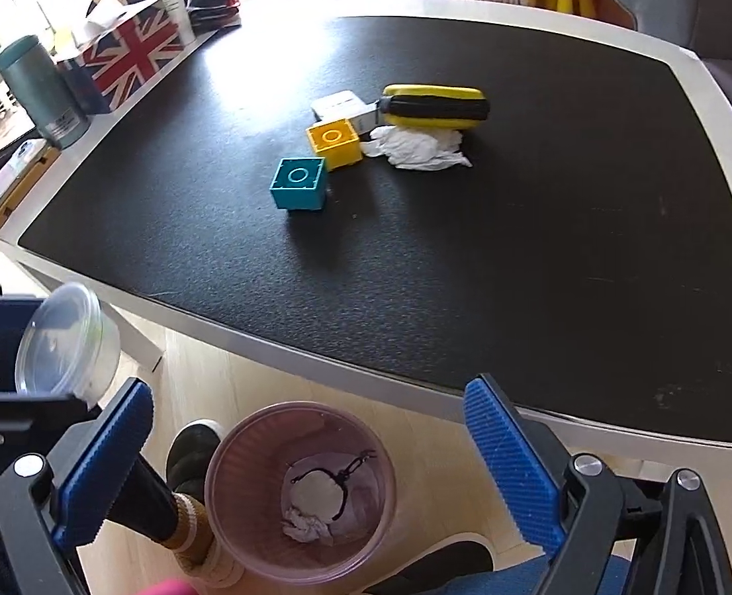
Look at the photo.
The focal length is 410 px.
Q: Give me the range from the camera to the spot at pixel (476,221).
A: Roughly 24.7 centimetres
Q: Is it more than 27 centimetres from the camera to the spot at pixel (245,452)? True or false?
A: True
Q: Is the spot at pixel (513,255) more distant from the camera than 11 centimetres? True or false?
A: True
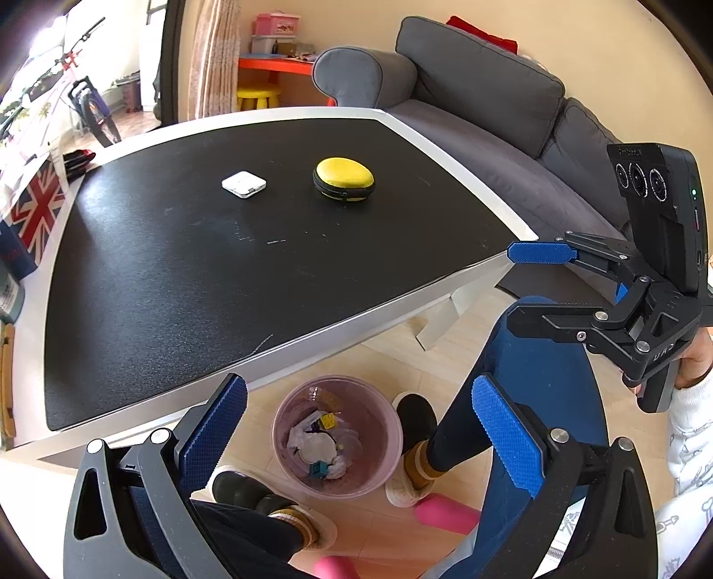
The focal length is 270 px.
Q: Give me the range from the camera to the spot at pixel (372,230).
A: Roughly 30.0 centimetres
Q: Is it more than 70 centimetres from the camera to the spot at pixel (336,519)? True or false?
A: False
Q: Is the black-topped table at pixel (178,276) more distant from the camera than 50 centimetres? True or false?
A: False
